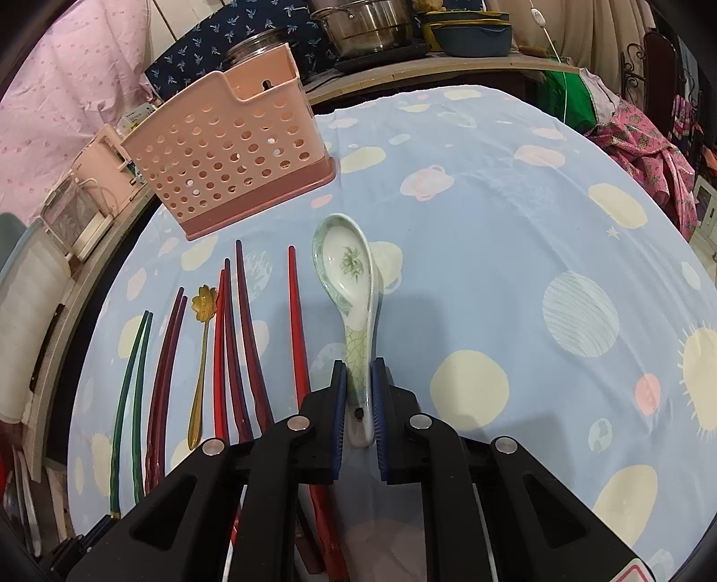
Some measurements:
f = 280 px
How far back from the lens is the white ceramic spoon at pixel (350, 278), in meters? Just the number.
0.146
Need depth of the pink perforated utensil holder at pixel (229, 148) from the camera. Report lengths in meters. Just the number.
0.199
Which is farther from the spot the photo was taken from, pixel (217, 351) or the counter at pixel (403, 67)?
counter at pixel (403, 67)
distance from camera to pixel (431, 107), in meters? Just the number.
0.302
How far do you reckon the counter at pixel (403, 67) is from the white ceramic spoon at pixel (350, 278), in meters? Just the number.
0.643
What is the distance between the camera and pixel (482, 292), in meters? Just the number.
0.129
Need depth of pixel (403, 205) from the camera. Report lengths in meters. Just the number.
0.183
How far is pixel (279, 76) from me, looking through this camera, in meters? Just the number.
0.196
